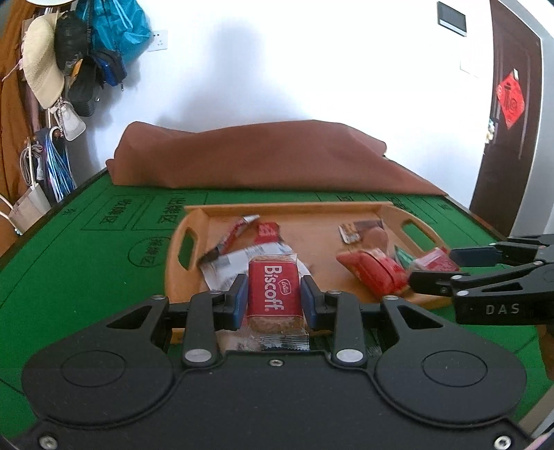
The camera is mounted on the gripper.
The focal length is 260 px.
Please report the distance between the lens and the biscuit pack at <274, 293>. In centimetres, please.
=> Somewhere near 15.2 centimetres.
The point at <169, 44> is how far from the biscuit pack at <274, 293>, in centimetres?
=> Roughly 106.4 centimetres.
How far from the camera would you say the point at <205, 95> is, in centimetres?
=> Maybe 91.6 centimetres.
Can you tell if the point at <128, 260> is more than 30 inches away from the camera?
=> no
